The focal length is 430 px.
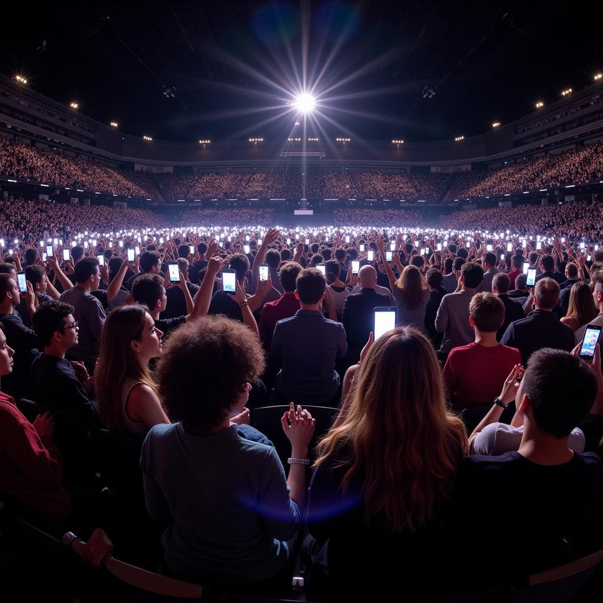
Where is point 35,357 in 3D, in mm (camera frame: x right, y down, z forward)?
(-2511, 526, 4098)

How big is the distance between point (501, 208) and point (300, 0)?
28007 millimetres

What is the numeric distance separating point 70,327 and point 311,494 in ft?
7.74

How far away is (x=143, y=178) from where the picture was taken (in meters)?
54.8

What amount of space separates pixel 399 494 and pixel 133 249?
11.9 meters

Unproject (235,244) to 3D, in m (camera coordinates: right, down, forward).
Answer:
(-2.36, -2.07, 15.61)

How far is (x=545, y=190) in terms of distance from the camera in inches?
1373

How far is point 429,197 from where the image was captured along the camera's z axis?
54312 millimetres

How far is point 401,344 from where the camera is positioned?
5.92 ft

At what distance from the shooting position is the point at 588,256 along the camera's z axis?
1055 centimetres

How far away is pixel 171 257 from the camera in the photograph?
11.0m

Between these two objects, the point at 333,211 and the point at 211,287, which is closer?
the point at 211,287

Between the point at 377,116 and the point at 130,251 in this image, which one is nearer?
the point at 130,251

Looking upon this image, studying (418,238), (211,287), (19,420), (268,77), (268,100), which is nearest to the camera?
(19,420)

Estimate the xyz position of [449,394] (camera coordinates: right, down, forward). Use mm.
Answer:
(1174, 743, 3453)

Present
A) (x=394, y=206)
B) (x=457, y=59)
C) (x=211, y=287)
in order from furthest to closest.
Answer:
(x=394, y=206), (x=457, y=59), (x=211, y=287)

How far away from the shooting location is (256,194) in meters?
53.6

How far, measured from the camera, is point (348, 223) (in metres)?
51.0

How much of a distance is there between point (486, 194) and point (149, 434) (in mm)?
48993

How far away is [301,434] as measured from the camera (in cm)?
208

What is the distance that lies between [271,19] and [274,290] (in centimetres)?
2561

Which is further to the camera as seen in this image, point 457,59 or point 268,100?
point 268,100

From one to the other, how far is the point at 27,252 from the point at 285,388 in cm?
764
